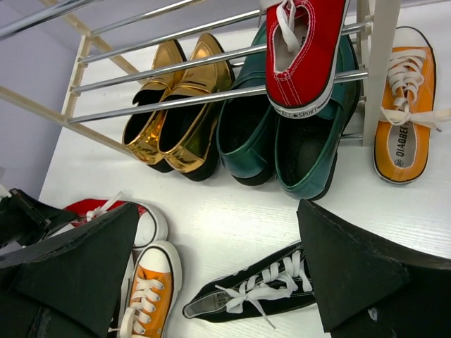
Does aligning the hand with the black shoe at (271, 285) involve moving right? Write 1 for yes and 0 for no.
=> 1
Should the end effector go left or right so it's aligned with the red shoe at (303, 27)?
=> Right
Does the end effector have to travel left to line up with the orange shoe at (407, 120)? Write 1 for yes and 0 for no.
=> 0
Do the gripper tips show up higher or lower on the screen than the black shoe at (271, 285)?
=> Higher
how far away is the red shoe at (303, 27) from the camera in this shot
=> 25.7 cm
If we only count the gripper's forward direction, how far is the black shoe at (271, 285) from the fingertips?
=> 3.9 cm
